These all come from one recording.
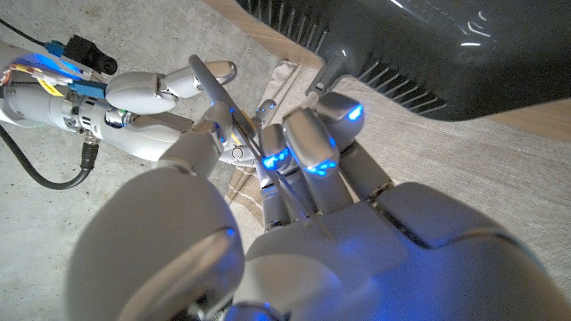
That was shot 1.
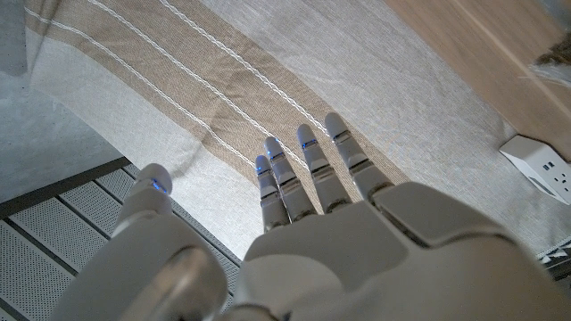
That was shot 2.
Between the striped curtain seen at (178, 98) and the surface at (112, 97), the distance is 10.4 in.
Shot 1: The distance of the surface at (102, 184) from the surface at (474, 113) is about 38.7 in.
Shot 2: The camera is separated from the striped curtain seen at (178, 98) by 24.2 in.
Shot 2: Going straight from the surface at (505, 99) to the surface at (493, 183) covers 8.0 in.
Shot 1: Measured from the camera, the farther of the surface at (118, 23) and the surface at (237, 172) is the surface at (237, 172).
